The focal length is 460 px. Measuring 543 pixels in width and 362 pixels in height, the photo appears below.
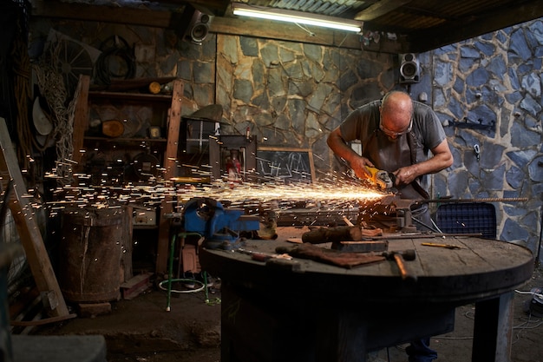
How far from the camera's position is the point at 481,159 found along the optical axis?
7488 millimetres

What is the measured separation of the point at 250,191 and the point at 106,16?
2975 mm

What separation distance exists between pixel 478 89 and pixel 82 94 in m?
5.95

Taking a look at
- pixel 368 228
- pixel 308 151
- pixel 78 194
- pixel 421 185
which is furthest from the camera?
pixel 308 151

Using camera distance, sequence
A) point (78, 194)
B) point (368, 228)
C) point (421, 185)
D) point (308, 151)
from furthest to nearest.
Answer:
point (308, 151) → point (78, 194) → point (421, 185) → point (368, 228)

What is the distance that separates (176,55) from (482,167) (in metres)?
5.09

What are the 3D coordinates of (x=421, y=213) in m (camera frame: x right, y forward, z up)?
(1.17, 3.59, -0.25)

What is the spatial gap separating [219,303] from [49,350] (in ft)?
12.7

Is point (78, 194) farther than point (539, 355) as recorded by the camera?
Yes

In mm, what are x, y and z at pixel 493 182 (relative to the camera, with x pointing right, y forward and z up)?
(3607, 7531, -28)

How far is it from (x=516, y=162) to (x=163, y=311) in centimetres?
611

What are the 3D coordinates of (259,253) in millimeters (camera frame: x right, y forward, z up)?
(-53, 2078, -323)

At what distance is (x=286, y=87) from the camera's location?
6.75m

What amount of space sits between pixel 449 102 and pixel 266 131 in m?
3.03

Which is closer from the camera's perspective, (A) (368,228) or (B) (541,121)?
(A) (368,228)

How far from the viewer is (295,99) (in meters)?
6.79

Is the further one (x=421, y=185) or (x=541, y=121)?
(x=541, y=121)

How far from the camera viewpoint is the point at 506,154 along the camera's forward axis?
7.56m

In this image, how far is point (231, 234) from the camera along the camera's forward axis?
90.1 inches

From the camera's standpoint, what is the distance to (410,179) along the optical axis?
342 centimetres

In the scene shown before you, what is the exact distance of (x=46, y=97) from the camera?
5523mm

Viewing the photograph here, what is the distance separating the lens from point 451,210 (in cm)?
736

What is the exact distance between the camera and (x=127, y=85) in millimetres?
5848
